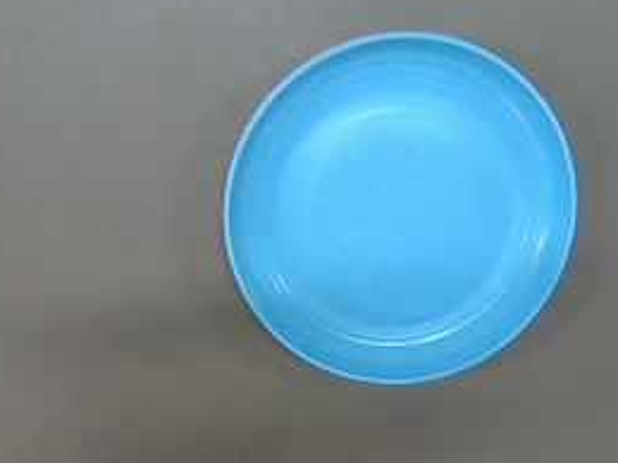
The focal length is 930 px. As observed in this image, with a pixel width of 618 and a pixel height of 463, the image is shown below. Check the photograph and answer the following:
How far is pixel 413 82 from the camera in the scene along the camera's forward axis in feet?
1.752

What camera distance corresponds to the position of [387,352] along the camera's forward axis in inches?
21.68

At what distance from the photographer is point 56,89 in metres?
0.531

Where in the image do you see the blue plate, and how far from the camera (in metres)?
[402,206], 0.546 metres

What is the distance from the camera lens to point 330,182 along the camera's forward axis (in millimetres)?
541

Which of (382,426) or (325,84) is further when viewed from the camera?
(382,426)

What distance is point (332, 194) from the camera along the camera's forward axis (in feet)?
1.777

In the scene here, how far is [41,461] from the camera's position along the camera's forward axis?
0.562m

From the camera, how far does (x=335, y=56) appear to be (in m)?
0.510

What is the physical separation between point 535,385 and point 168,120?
0.896ft

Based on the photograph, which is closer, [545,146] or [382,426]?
[545,146]

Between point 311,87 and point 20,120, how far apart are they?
167mm

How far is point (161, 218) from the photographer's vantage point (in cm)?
54.5

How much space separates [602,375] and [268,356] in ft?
0.675

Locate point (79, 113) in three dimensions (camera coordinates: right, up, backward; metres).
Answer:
(-0.131, 0.067, -0.534)

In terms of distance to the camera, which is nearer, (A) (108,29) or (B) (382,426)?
(A) (108,29)

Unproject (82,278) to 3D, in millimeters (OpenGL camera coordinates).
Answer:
(-136, -28, -547)

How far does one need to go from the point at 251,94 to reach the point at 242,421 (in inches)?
7.73
